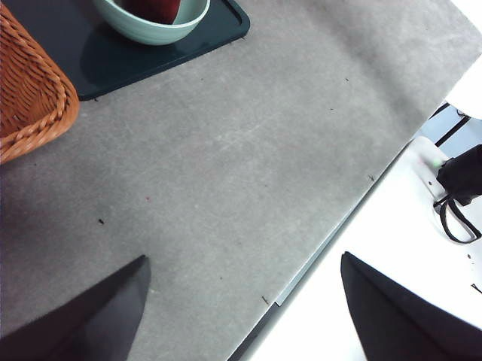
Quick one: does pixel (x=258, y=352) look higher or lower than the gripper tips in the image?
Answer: lower
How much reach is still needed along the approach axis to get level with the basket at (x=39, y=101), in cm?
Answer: 16.4 centimetres
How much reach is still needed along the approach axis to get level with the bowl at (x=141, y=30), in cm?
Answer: 24.3 centimetres
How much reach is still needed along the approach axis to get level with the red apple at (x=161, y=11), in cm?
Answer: 27.9 centimetres
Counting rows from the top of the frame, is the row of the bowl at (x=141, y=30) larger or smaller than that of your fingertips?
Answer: smaller
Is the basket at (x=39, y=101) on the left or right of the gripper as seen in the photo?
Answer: left
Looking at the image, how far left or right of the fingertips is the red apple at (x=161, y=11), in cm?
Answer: left by 8.7 centimetres
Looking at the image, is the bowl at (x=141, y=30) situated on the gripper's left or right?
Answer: left
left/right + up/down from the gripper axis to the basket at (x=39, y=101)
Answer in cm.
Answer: left by 16.0 centimetres / up by 3.6 centimetres
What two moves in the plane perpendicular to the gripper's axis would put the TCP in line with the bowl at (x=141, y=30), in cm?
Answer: left by 9.9 centimetres / up by 9.1 centimetres
